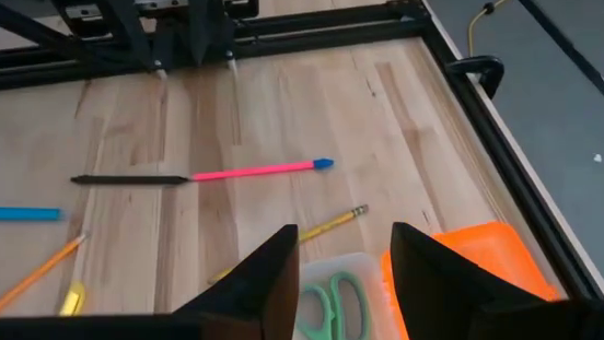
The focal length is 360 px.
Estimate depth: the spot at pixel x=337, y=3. 25.4 inches
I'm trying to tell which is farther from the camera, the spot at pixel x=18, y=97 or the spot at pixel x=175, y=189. the spot at pixel x=18, y=97
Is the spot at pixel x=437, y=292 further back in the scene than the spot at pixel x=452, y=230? no
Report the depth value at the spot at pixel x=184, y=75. 21.6 inches
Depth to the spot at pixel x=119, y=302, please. 13.9 inches
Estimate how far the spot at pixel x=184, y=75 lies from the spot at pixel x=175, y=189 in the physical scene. 8.2 inches
